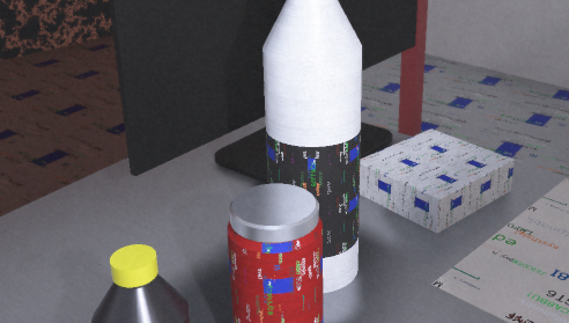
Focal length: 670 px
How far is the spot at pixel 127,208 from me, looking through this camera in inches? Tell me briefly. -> Around 31.8 inches.
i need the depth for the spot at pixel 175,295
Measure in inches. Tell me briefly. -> 18.4 inches or so.
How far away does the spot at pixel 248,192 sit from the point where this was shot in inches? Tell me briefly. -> Roughly 21.0 inches.
